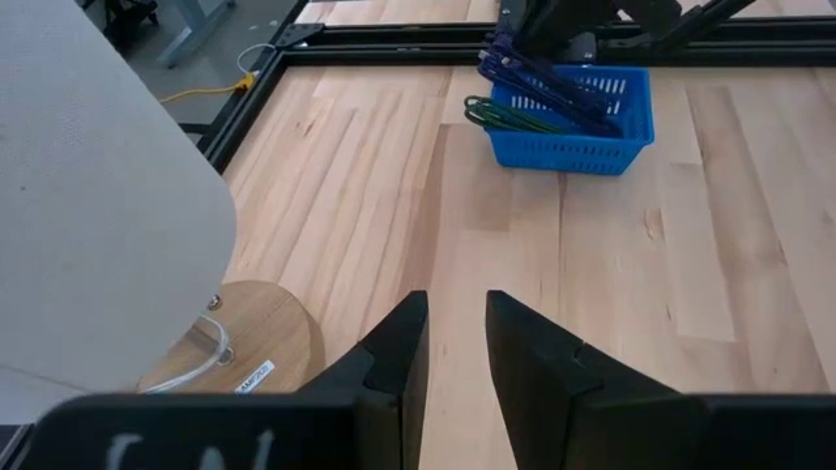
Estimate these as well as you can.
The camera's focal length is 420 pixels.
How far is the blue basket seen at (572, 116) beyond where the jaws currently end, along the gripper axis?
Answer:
0.370 metres
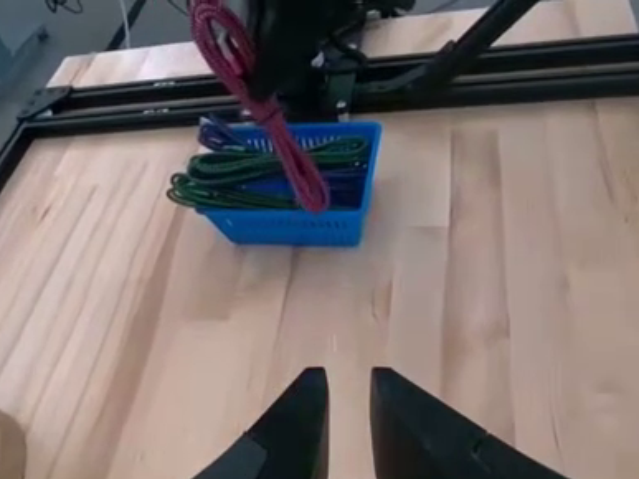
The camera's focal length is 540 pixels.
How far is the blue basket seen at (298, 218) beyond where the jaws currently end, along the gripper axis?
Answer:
0.354 metres
